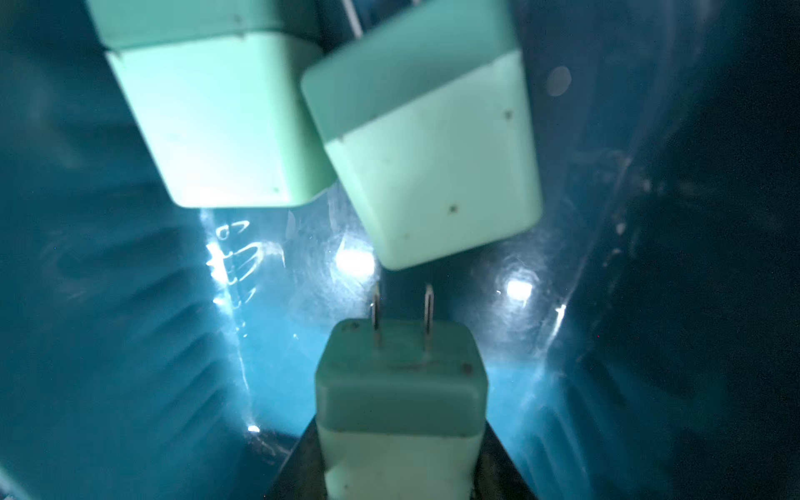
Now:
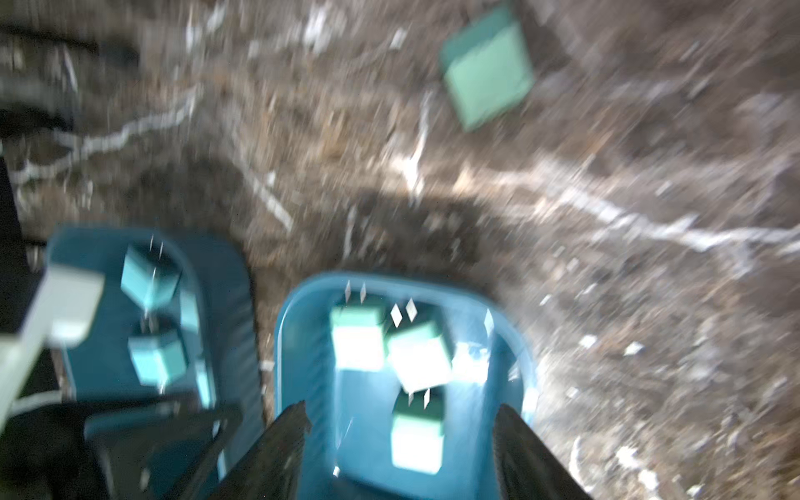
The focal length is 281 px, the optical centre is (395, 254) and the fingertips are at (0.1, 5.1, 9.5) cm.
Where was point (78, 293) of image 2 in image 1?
out of view
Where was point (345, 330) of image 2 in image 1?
[152, 62]
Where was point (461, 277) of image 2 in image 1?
out of view
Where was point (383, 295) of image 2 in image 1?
out of view
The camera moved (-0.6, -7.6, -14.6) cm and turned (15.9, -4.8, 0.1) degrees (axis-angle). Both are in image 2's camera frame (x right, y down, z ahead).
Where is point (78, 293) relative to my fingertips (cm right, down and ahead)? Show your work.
Same point in image 1: out of view, so can't triangulate
Depth by eye ≈ 12.3 cm
Right of the camera ≈ -14.0 cm
Down from the camera ≈ 1.6 cm
From the fingertips = (right, down, depth) - fingertips = (-14.0, 1.6, 12.3) - (0.1, 5.1, 9.5) = (-14.1, -3.5, 2.8) cm
Between the fingers? no
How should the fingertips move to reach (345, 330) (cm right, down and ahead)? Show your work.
Same point in image 1: (152, 62)
Lens distortion: small
With the camera's turn undone = (152, 62) rotated by (-15.9, 4.8, -0.1) degrees = (217, 168)
Shift in y = 168 - 330 = -162 px
Pixels from centre = 168 - 254 = -86 px
Depth = (focal length × move down - pixels from centre × move ahead) / shift = (281 × (-7.6) - (-86) × (-14.6)) / (-162) = (-2135.6 - 1255.6) / (-162) = -3391.2 / (-162) = 20.9 cm
Right of the camera ≈ -3.8 cm
Down from the camera ≈ 5.3 cm
From the fingertips = (right, down, depth) - fingertips = (-3.8, 5.3, 20.9) - (0.1, 5.1, 9.5) = (-3.9, 0.2, 11.4) cm
Between the fingers? no
